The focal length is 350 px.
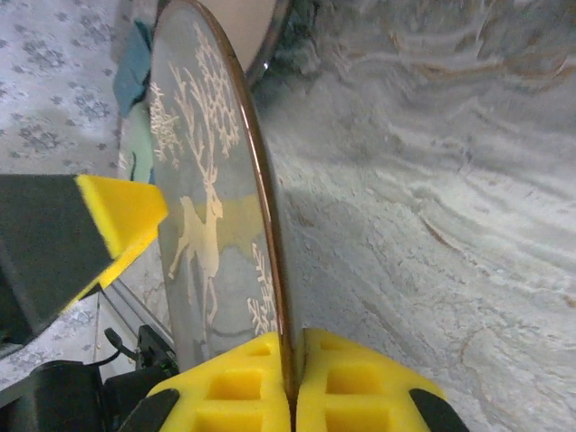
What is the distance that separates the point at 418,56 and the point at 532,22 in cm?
5.0

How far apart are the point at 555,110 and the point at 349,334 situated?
15.1 cm

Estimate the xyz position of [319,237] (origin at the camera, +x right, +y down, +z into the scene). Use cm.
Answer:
(2.0, 1.4, 22.9)

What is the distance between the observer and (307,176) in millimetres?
238

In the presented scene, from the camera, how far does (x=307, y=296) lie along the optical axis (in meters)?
0.234

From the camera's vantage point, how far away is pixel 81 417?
0.284 m

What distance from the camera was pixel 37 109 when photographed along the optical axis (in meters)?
0.505

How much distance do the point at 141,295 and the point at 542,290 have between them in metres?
0.441

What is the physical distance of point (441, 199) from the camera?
0.170m

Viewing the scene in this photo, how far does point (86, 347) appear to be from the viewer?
2.008ft

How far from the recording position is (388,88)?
0.193m

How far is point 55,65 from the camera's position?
0.509m

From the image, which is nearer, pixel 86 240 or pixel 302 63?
pixel 86 240

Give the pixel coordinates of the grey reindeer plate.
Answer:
[202,206]

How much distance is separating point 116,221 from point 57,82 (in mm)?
503

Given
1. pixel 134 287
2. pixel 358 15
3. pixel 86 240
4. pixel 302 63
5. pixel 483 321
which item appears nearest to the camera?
pixel 86 240

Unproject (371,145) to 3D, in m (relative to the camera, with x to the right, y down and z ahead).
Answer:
(0.048, -0.040, 0.201)

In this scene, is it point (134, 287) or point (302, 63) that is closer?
point (302, 63)
